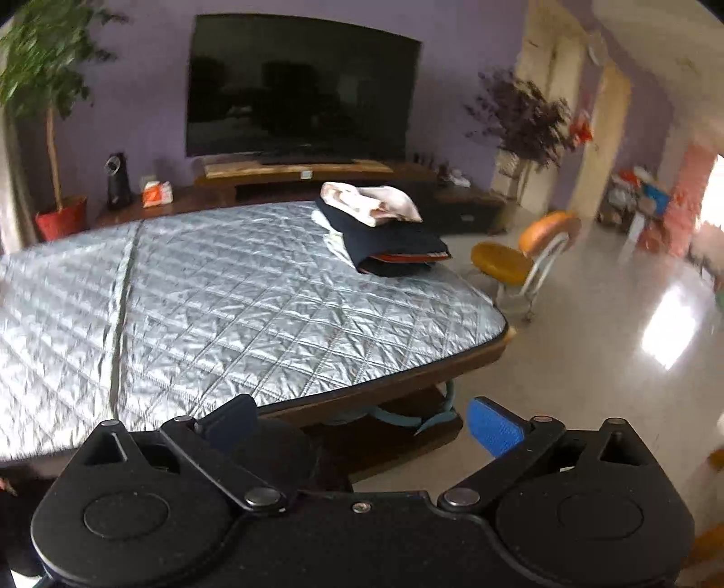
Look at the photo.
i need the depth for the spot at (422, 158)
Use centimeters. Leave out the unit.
133.4
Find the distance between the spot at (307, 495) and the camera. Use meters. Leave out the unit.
0.057
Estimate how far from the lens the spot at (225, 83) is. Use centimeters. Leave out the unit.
72.1
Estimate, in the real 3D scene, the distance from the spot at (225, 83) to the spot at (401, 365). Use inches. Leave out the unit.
38.8
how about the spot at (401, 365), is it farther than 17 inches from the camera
no
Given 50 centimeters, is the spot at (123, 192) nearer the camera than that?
no
